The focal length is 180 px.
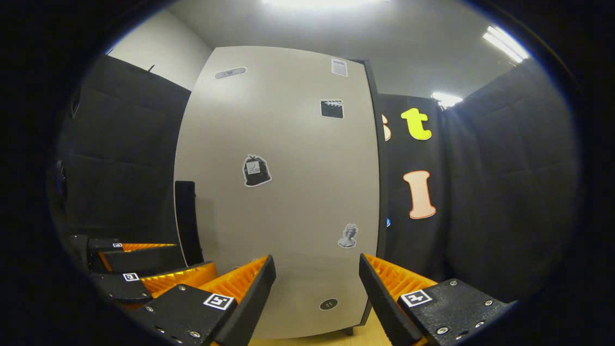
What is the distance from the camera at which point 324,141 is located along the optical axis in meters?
0.268

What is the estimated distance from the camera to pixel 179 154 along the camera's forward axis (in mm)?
192

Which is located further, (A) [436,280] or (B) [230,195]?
(A) [436,280]

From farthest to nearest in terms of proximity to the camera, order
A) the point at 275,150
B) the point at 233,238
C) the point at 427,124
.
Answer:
1. the point at 427,124
2. the point at 275,150
3. the point at 233,238

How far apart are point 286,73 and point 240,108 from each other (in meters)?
0.117

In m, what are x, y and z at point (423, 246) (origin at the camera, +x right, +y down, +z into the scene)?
(0.605, 0.433, 0.682)

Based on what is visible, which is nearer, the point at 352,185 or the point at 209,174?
the point at 209,174

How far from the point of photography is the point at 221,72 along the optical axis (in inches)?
8.81

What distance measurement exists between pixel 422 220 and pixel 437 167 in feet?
1.188

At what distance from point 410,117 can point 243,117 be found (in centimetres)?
108.8

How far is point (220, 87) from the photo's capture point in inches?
8.73

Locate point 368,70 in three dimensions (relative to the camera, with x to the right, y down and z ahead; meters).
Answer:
(0.143, -0.284, 0.332)

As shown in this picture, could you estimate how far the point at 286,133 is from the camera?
0.249 meters

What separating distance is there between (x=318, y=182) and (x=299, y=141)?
0.076 meters

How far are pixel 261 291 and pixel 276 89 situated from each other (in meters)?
0.299

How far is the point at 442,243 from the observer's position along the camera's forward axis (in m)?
0.658

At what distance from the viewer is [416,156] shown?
2.781 feet

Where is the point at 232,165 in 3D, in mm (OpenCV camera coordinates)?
(-100, -13, 217)

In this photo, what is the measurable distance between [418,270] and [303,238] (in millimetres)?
869

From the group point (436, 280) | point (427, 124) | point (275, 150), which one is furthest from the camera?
point (427, 124)

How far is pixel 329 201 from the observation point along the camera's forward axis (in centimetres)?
25.6

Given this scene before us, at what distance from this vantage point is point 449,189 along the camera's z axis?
29.20 inches

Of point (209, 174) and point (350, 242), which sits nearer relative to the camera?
point (209, 174)
